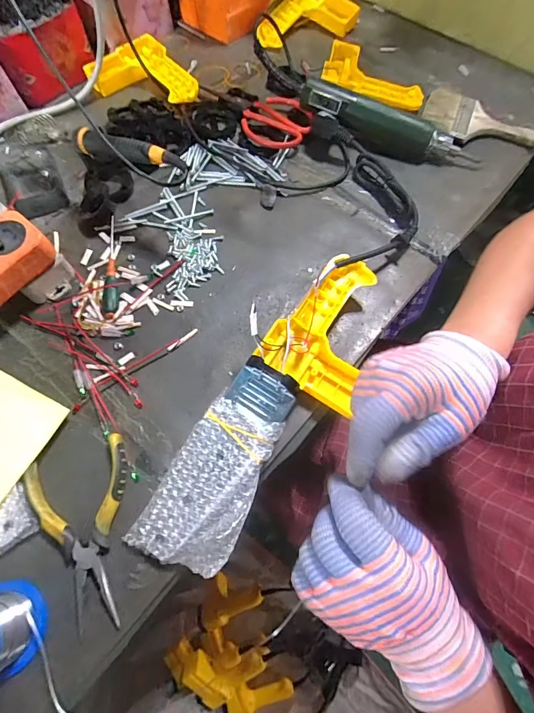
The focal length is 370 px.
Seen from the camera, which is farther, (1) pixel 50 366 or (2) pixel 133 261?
(2) pixel 133 261

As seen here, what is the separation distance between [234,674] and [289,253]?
0.874 meters

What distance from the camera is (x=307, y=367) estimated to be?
38.3 centimetres

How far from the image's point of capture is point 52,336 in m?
0.397

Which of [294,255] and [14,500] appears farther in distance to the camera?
[294,255]

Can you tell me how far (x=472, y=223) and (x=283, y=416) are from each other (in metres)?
0.352

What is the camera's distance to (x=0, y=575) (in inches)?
12.39

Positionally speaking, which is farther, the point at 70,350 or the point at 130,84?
the point at 130,84

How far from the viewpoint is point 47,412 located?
355 mm

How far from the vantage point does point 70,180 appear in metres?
0.489

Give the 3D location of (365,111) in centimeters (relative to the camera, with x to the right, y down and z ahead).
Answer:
(13.1, -32.5, 49.5)

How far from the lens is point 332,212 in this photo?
475mm

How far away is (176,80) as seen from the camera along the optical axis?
1.791 ft

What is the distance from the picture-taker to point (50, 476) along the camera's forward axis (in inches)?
13.70

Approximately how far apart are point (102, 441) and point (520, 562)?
0.343 metres

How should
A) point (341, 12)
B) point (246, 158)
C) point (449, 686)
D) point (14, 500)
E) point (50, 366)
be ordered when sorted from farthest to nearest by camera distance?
point (341, 12)
point (246, 158)
point (50, 366)
point (14, 500)
point (449, 686)

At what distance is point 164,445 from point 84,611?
0.143 meters

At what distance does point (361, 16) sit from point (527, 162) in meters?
0.390

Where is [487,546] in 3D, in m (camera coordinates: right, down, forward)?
(0.142, 0.122, 0.240)

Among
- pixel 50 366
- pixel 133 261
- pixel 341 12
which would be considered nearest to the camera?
pixel 50 366

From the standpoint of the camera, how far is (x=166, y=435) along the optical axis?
36.1 centimetres

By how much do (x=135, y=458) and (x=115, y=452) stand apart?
2.0cm

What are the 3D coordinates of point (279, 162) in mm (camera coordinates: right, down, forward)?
(18, -261, 504)
